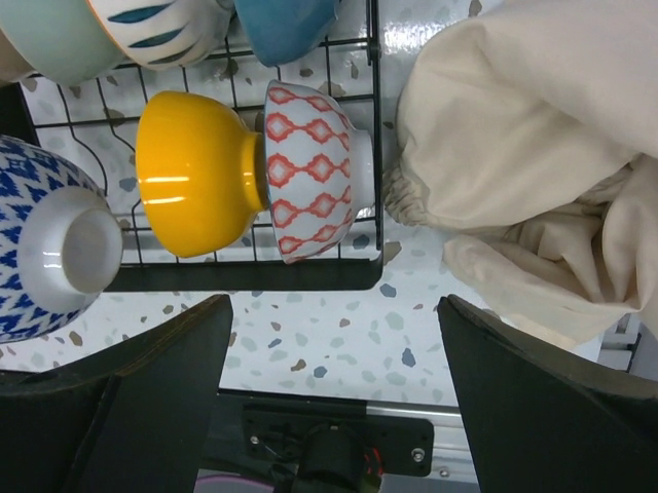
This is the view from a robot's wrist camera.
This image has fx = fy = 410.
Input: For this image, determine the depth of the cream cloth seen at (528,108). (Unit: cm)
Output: Roughly 23.0 centimetres from the viewpoint.
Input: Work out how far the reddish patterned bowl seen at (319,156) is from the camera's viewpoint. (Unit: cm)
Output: Approximately 21.5 centimetres.
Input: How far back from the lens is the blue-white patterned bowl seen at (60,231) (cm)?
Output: I'd say 19.8 centimetres.
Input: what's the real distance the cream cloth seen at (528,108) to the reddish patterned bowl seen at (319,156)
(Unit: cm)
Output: Approximately 12.5 centimetres.
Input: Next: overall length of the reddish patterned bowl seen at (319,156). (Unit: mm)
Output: Looks like 94 millimetres.
